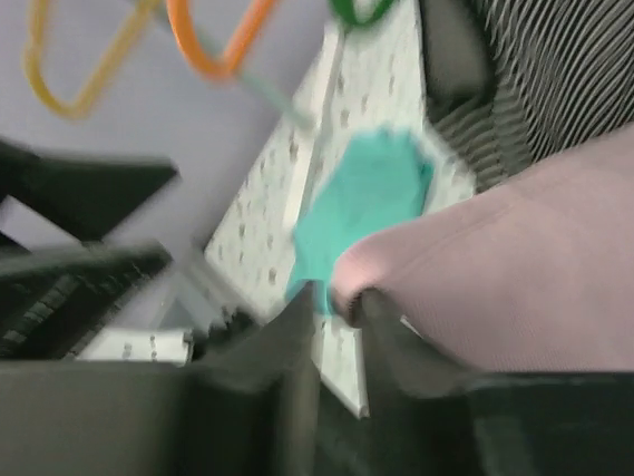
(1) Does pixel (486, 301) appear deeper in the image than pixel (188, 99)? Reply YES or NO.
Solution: NO
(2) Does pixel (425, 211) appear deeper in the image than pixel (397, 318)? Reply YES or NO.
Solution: YES
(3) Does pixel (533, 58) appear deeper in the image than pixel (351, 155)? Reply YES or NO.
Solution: NO
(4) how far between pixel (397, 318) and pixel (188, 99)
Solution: 67.9 centimeters
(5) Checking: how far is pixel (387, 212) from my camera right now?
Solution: 57.9 centimeters
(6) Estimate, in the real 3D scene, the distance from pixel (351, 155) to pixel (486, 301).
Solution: 48.3 centimeters
